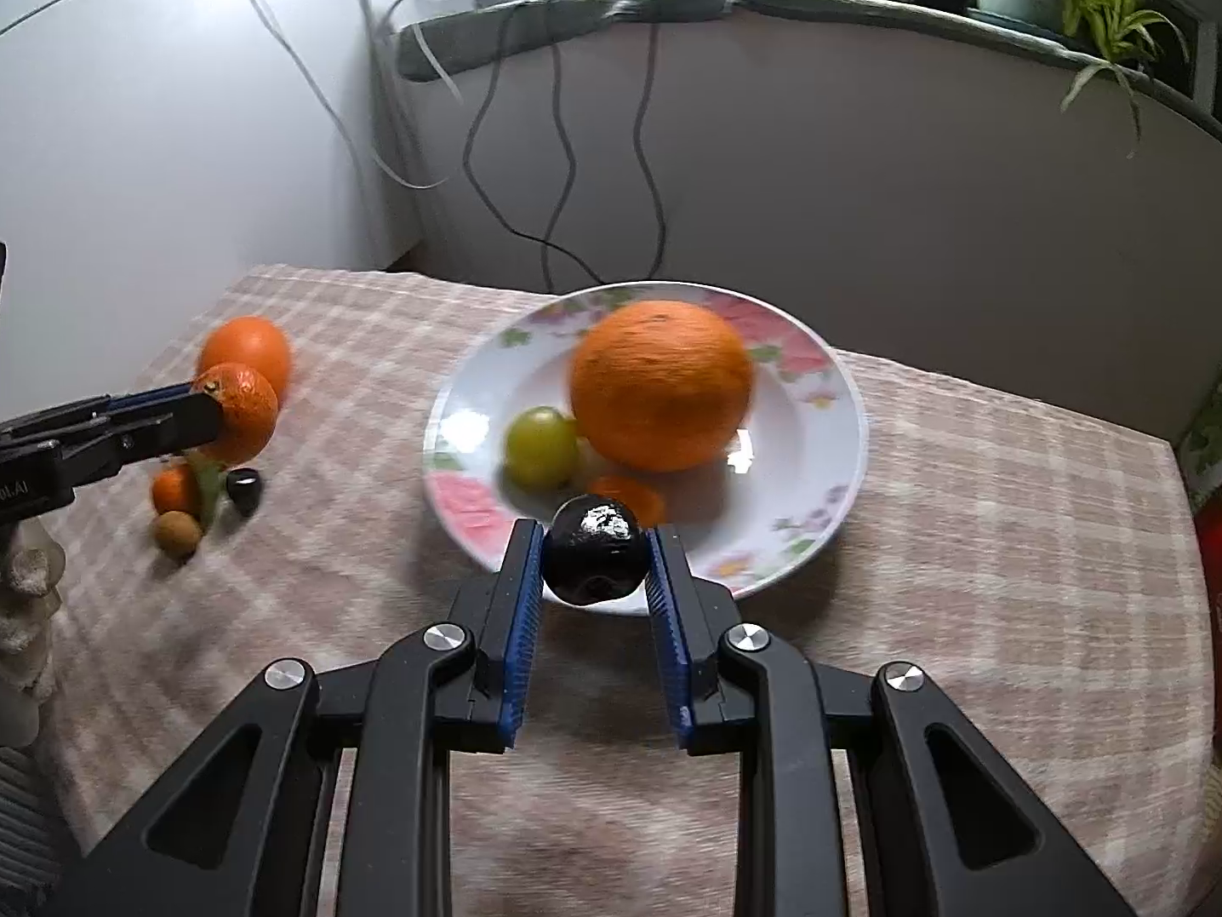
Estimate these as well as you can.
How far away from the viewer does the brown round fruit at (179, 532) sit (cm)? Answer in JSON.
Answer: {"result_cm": 20}
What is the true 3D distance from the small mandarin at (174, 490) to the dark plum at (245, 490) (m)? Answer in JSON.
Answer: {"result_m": 0.05}
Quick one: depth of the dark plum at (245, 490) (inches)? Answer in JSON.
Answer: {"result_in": 9}
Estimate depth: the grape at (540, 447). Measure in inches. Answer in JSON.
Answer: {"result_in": 8}
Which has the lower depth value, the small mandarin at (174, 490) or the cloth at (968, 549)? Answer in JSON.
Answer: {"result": "cloth"}
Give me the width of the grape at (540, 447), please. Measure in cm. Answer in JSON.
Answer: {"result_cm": 3}
